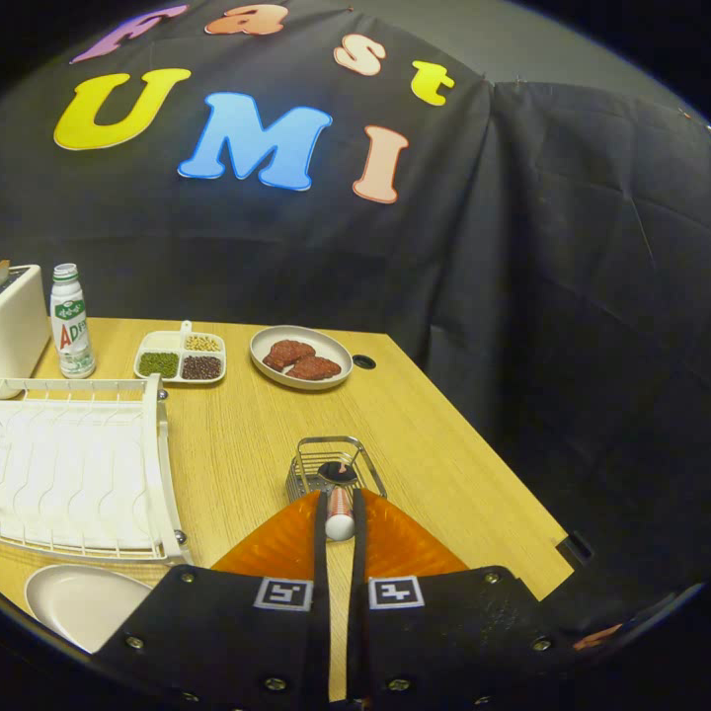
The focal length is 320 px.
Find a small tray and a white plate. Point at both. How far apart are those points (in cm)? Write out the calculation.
Small tray: pixel (164, 342), depth ≈ 50.9 cm
White plate: pixel (274, 334), depth ≈ 62.3 cm
Gap across the image ≈ 18.1 cm
Depth gap = 62.3 − 50.9 = 11.4 cm
Straight-line distance = √(gap across the image² + depth gap²) = √(18.1² + 11.4²) = 21.4 cm
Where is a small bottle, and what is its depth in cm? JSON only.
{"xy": [76, 324], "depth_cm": 32.4}
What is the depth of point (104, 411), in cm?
33.6
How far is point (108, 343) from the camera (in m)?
0.471
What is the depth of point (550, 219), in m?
0.738
